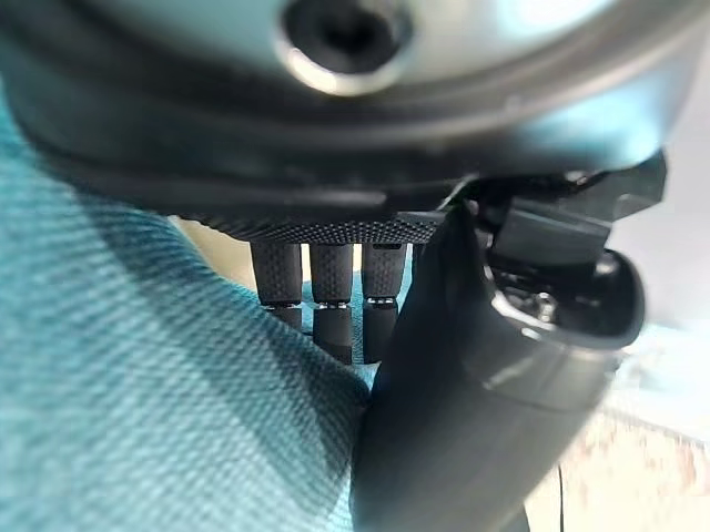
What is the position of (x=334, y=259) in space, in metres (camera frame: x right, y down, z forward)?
(-0.014, -0.007, 0.124)

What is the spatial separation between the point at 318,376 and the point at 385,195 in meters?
0.052

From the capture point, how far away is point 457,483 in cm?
7.2

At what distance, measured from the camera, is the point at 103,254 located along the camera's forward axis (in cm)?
6.2

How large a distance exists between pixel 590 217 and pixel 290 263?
0.095 meters

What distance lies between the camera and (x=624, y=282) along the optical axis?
0.210ft

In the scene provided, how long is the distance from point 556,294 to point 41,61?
0.089 m

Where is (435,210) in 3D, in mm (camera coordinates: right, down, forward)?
(14, -15, 73)

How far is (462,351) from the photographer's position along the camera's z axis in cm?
6.0

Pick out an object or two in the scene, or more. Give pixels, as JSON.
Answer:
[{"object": "cloth", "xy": [132, 377]}]

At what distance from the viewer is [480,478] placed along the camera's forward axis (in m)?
0.070

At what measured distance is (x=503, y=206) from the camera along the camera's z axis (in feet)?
0.205

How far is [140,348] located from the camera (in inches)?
2.41

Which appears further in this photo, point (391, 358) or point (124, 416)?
point (391, 358)

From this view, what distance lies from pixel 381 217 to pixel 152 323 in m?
0.051

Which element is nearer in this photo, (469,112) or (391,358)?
(469,112)

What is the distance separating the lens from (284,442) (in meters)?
0.077
